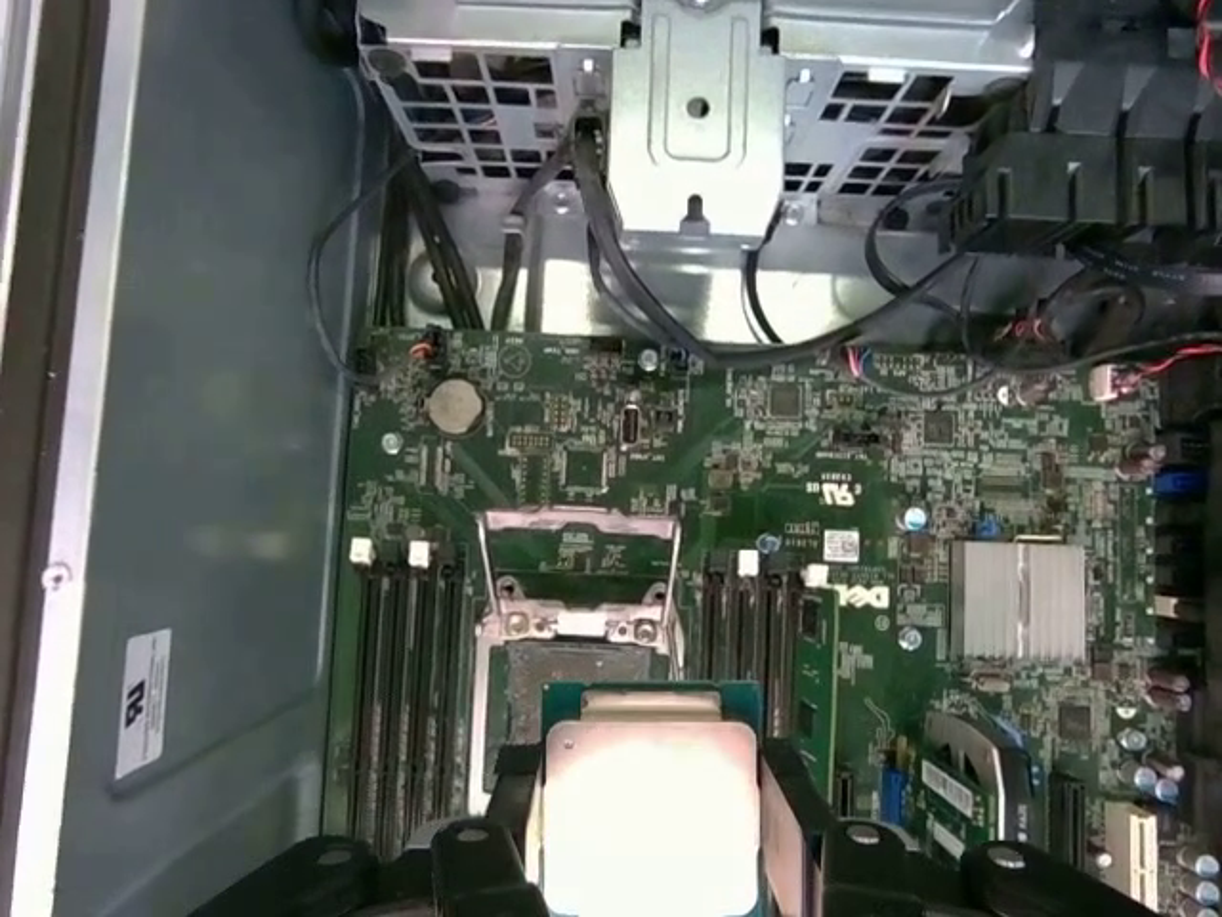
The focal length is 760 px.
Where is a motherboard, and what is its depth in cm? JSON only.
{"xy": [923, 572], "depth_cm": 27.8}
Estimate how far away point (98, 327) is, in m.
0.14
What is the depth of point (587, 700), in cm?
15.3
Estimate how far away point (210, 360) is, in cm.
18.7
